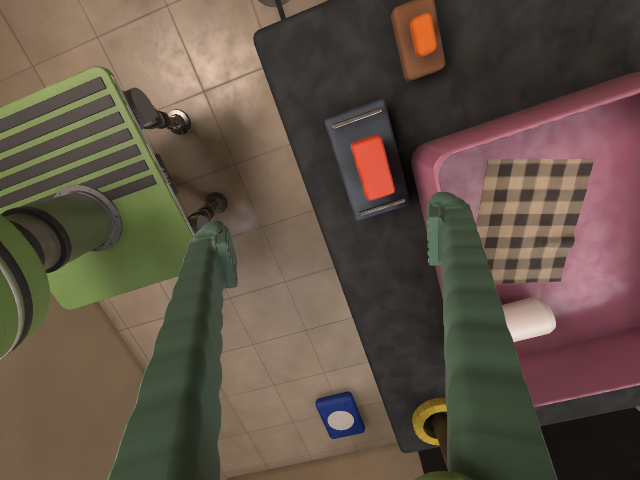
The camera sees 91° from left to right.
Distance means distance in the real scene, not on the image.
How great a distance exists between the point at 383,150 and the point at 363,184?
0.056 m

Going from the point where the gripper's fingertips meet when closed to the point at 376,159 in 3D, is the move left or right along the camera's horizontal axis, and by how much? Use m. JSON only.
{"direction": "right", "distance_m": 0.077}

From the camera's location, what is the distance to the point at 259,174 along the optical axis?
1.360 metres

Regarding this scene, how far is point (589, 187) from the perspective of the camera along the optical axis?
54.6cm

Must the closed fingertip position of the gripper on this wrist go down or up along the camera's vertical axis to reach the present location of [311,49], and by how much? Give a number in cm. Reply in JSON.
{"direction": "up", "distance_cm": 29.3}

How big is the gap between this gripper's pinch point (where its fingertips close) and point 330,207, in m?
0.352

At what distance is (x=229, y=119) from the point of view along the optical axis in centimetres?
128.4

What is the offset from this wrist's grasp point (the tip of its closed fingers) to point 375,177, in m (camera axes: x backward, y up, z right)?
(-0.235, 0.088, 0.077)

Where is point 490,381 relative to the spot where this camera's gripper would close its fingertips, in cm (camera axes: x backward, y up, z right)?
(15.8, -4.0, 3.5)

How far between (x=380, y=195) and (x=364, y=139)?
8.6 cm

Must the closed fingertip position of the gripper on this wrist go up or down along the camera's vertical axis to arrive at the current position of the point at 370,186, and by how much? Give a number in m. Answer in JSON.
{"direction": "up", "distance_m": 0.075}

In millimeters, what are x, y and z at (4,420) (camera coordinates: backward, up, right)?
(-1110, -639, -1116)

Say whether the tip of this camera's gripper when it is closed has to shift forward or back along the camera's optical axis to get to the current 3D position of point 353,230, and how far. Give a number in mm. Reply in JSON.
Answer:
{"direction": "forward", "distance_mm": 363}

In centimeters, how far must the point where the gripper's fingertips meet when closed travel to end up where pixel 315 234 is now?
121.9

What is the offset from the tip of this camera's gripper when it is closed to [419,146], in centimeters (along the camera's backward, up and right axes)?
(-29.7, 15.2, 16.2)

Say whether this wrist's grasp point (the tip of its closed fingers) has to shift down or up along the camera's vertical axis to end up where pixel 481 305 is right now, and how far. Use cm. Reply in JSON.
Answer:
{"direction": "down", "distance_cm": 2.7}

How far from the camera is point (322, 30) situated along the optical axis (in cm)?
48.2

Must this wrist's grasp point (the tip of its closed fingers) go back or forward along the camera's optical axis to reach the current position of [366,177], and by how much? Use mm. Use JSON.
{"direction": "forward", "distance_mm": 235}

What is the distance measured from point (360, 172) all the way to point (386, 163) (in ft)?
0.130

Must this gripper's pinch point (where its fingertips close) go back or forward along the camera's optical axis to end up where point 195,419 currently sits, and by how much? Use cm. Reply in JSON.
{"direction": "back", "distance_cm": 15.4}
